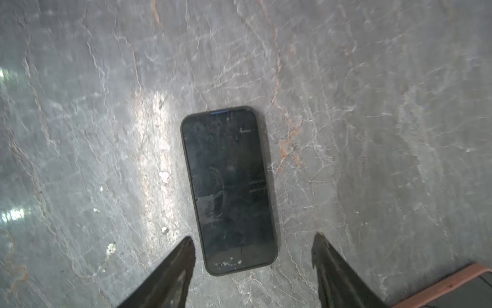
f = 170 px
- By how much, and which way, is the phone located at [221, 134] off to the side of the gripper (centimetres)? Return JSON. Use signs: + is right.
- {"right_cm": -2.7}
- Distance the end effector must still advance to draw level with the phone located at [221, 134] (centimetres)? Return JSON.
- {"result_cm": 9.2}
